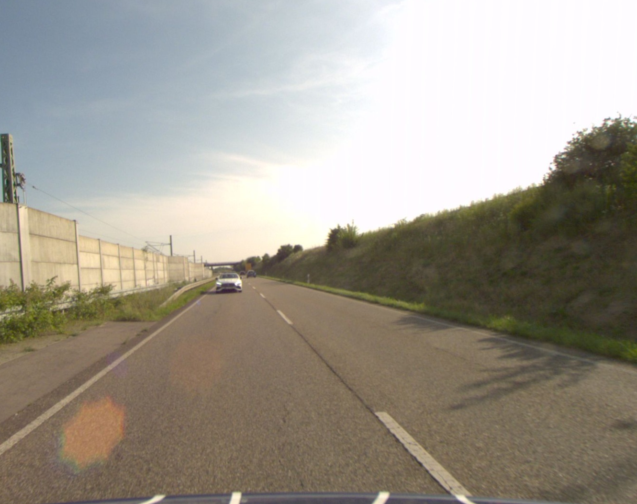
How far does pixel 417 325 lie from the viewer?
1100cm

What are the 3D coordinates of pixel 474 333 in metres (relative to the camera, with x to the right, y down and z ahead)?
(3.10, 1.72, 9.75)

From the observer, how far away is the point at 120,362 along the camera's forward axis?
7.60 metres

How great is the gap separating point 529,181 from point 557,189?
558 cm

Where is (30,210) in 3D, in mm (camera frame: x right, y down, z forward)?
(-10506, -1522, 14273)

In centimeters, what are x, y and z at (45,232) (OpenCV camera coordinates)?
(-1065, -78, 1527)

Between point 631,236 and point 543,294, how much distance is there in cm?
266

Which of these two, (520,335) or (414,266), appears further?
(414,266)

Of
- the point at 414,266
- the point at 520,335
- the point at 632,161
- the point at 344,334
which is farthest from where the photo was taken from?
the point at 414,266

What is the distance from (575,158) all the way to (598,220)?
16.8 ft

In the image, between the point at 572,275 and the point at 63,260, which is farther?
the point at 63,260

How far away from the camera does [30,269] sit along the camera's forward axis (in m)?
13.8

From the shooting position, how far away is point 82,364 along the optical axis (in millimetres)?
7236

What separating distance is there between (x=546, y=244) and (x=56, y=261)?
18.0 metres

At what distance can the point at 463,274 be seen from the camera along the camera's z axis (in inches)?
754

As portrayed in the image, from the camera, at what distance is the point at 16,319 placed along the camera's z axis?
9004 millimetres

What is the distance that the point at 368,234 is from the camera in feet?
152

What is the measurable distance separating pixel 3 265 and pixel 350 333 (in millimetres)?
11442

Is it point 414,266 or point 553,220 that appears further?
point 414,266

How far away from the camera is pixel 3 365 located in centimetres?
671

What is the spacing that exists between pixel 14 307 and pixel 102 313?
502 cm

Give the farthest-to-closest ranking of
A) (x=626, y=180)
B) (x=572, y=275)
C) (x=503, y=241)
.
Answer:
(x=503, y=241)
(x=626, y=180)
(x=572, y=275)

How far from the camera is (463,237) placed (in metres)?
23.5
